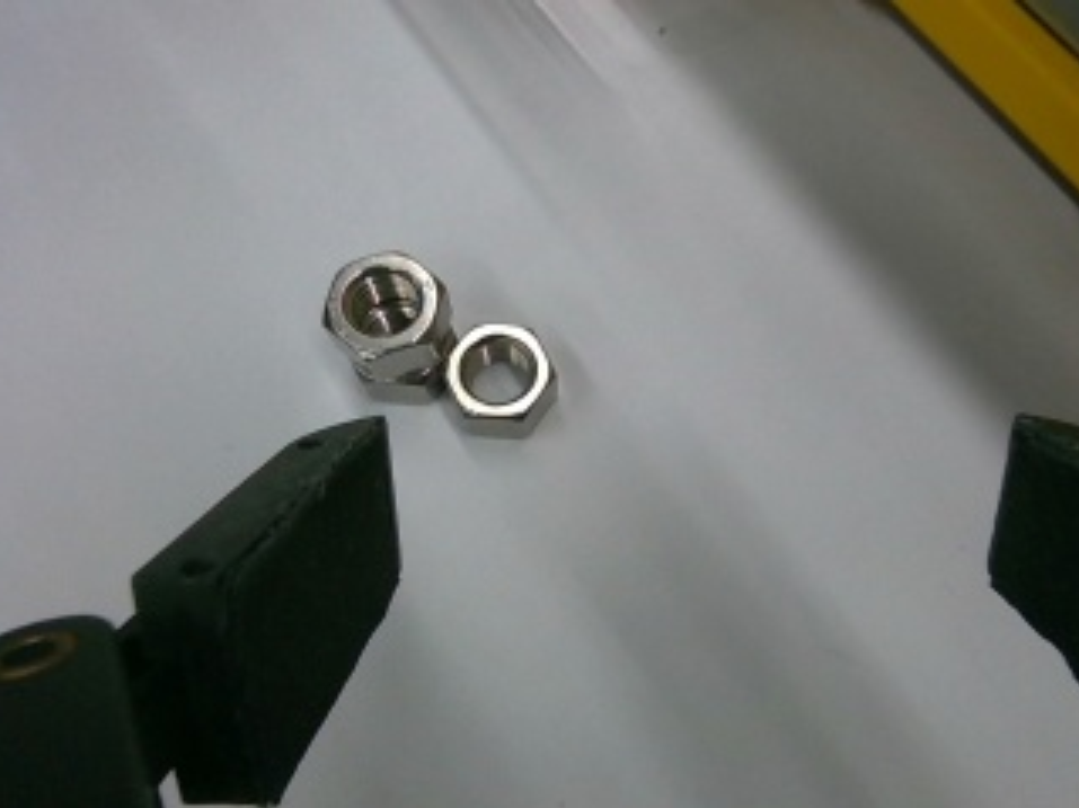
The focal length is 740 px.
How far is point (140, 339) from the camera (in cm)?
15.3
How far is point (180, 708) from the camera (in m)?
0.062
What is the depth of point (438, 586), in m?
0.142
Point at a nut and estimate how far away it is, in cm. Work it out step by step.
Location: (498, 346)
Edge pixels: (448, 382), (556, 382)
Size in pixels = 556 − 448 = 108 px
True size ≈ 2.1 cm
Distance = focal length × true size / size in pixels = 740 × 2.1 / 108 = 14.4 cm
